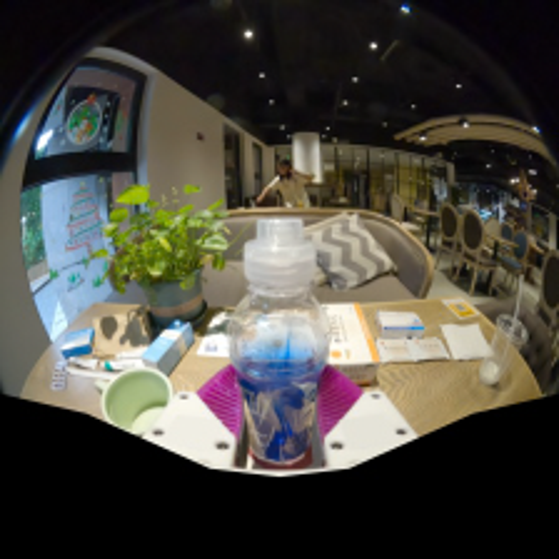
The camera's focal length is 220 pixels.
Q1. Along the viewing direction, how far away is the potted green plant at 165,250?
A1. 0.328 meters

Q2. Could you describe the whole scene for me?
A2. This looks like the seating area of a café or restaurant, with a cluttered table in front of a cushioned sofa. A gripper holds something up close, and small boxes, papers, a cup and a leafy plant sit around it. A person is visible in the background, with more chairs off to the right under a dark ceiling dotted with lights.

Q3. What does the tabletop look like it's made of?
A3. Light-coloured wood

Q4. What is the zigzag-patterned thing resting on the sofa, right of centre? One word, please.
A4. Cushion

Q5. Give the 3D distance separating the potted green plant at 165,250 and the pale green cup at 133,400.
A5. 0.243 meters

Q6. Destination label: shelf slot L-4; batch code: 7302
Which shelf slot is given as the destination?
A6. The destination is shelf slot L-4.

